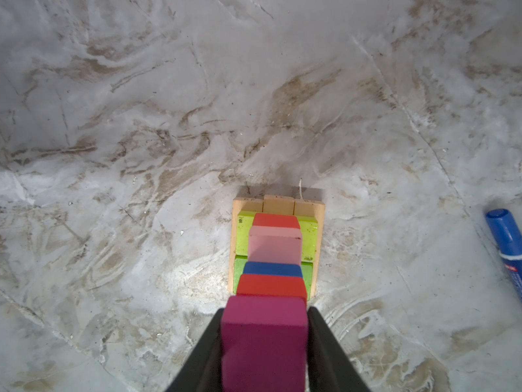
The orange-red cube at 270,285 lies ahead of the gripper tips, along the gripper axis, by 9 millimeters.
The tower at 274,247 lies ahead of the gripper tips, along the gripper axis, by 31 millimeters.
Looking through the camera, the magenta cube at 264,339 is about 76 millimeters away.
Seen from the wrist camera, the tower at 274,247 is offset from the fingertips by 5 millimeters right.
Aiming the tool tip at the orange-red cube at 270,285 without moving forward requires 3 millimeters right and 10 millimeters up.
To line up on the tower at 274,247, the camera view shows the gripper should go up.
